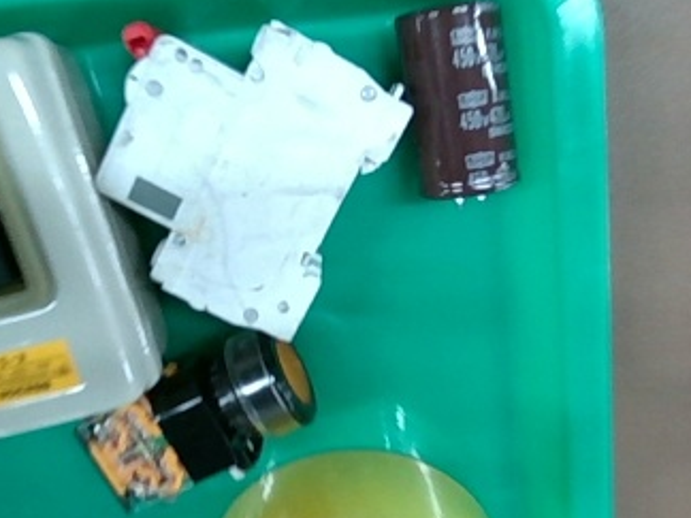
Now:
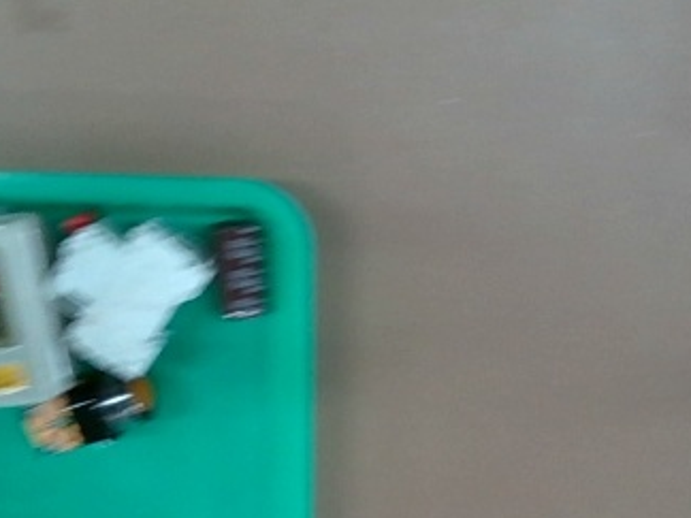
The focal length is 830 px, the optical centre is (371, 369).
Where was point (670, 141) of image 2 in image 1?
out of view
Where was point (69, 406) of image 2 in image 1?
[161, 413]
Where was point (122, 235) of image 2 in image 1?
[223, 66]
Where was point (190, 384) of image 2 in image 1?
[370, 346]
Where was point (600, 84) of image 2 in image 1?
out of view
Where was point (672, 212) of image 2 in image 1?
out of view
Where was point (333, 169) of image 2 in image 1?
out of view
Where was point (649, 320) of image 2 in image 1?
out of view
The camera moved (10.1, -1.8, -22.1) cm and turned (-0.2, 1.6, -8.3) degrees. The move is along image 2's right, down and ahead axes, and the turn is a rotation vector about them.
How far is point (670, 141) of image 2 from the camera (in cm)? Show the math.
In image 1: out of view, so can't triangulate
Estimated depth: about 45.5 cm
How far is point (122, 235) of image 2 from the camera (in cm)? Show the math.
In image 1: (223, 66)
Lens distortion: small
Without the rotation = (223, 66) rotated by (0.2, -1.6, 8.3) degrees = (245, 41)
Disparity in y = 41 - 235 = -194 px
Pixels from centre = 41 - 369 = -328 px
Depth = (focal length * move down - pixels from centre * move ahead) / disparity = (830 * (-1.8) - (-328) * (-22.1)) / (-194) = (-1494 - 7248.8) / (-194) = -8742.8 / (-194) = 45.1 cm
